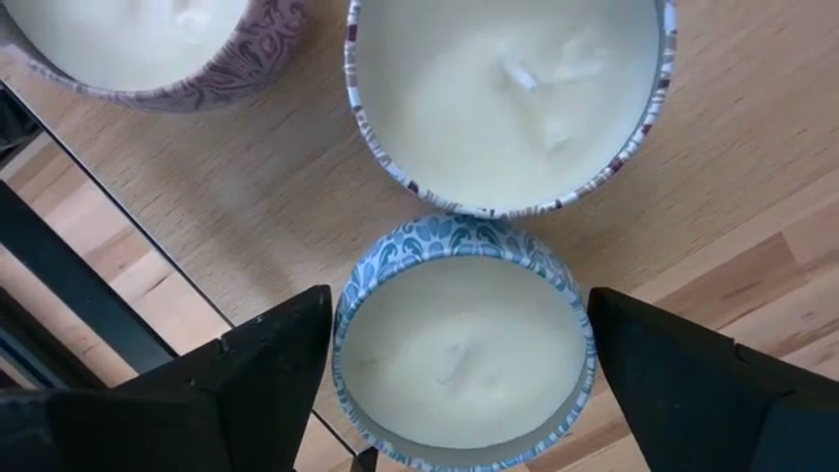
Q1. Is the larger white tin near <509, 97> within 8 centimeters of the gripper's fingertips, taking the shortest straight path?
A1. Yes

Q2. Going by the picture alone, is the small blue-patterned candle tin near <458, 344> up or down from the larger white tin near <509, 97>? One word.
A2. down

